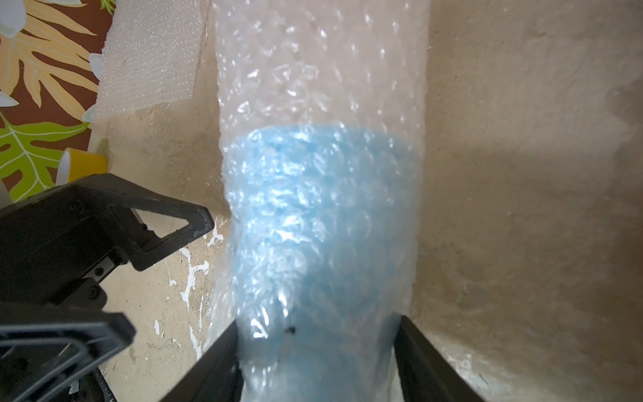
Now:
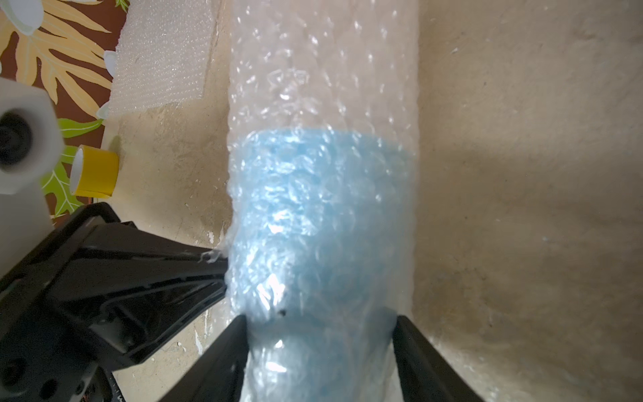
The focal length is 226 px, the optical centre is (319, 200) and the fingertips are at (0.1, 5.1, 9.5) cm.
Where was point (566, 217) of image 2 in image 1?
[526, 193]
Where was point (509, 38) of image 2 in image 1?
[475, 36]
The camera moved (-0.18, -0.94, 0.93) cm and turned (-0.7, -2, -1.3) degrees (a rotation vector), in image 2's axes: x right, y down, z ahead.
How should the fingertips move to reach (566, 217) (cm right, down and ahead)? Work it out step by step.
Match in image 1: (526, 193)
Lens distortion: small
With the camera's turn undone = (526, 193) rotated by (0.7, 2, 1.3) degrees = (541, 195)
Disparity in x = 541 - 566 = -25 px
Pixels from centre = 541 - 319 = 222 px
Depth = (focal length * move right - pixels from centre * move ahead) / disparity = (226 * (-0.18) - 222 * 0.93) / (-25) = (-40.68 - 206.46) / (-25) = -247.14 / (-25) = 9.9 cm
Right of the camera = (x - centre x) * depth / focal length = (566 - 319) * 9.9 / 226 = 10.8 cm
Down from the camera = (y - centre y) * depth / focal length = (217 - 200) * 9.9 / 226 = 0.7 cm
From the fingertips = (right, down, depth) - fingertips = (10.8, 0.7, 9.9) - (0.1, 5.1, 9.5) = (10.7, -4.4, 0.4) cm
Would closing now pinch that exact spot? no
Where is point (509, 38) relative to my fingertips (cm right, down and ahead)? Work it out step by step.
Match in image 1: (475, 36)
Lens distortion: small
With the camera's turn undone = (475, 36) rotated by (0.7, 2, 1.3) degrees = (492, 31)
Disparity in x = 492 - 509 = -17 px
Pixels from centre = 492 - 319 = 173 px
Depth = (focal length * move right - pixels from centre * move ahead) / disparity = (226 * (-0.18) - 173 * 0.93) / (-17) = (-40.68 - 160.89) / (-17) = -201.57 / (-17) = 11.9 cm
Right of the camera ~ 10.0 cm
Down from the camera ~ -8.0 cm
From the fingertips = (right, down, depth) - fingertips = (10.0, -8.0, 11.9) - (0.1, 5.1, 9.5) = (9.9, -13.1, 2.4) cm
Would closing now pinch that exact spot? no
